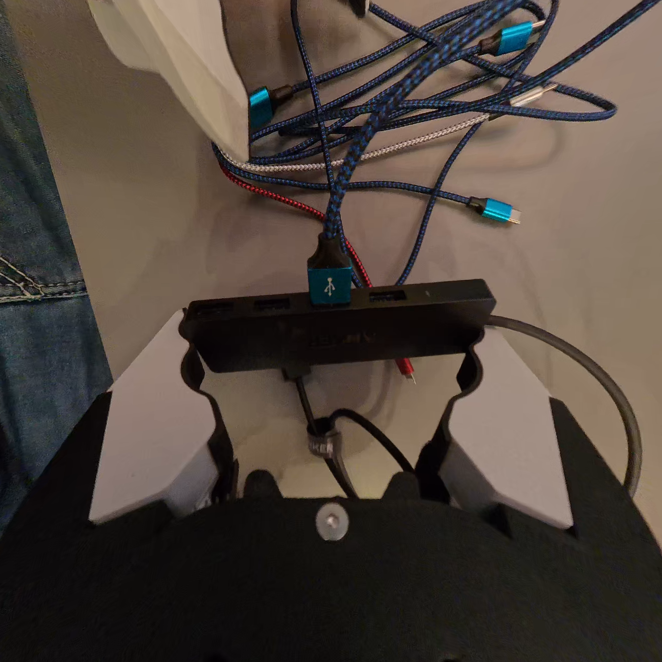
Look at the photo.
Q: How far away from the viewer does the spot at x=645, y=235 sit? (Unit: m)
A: That's 0.155 m.
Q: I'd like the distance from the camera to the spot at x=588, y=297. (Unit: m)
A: Its depth is about 0.160 m.
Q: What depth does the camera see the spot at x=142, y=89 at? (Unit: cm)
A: Roughly 16.4 cm.
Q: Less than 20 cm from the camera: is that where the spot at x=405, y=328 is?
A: yep
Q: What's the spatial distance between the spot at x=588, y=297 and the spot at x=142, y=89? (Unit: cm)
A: That's roughly 28.7 cm.
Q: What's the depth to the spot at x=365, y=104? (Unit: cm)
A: That's 15.2 cm.
